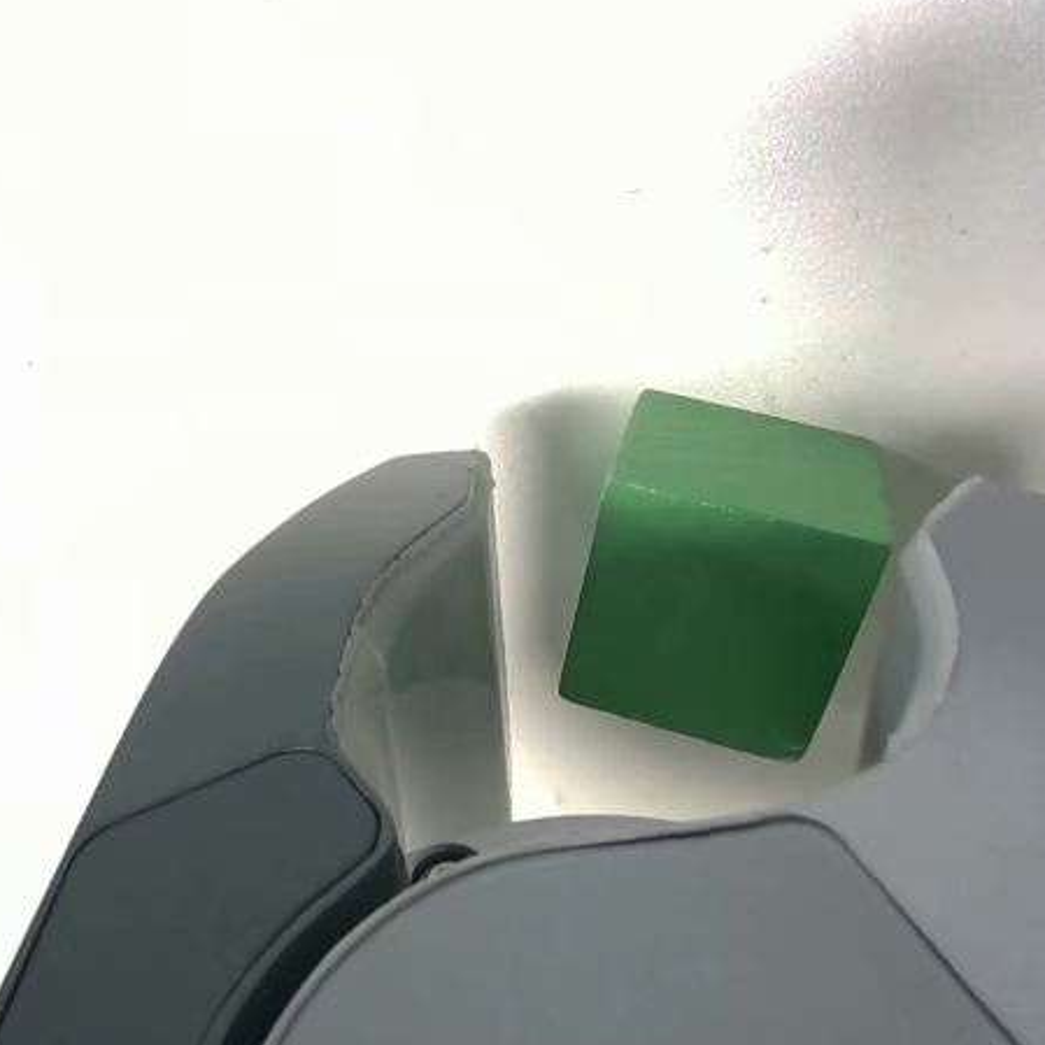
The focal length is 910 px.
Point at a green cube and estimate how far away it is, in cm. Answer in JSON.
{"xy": [743, 529], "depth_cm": 12.4}
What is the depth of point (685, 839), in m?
0.060
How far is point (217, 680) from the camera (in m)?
0.083
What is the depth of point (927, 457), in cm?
15.0
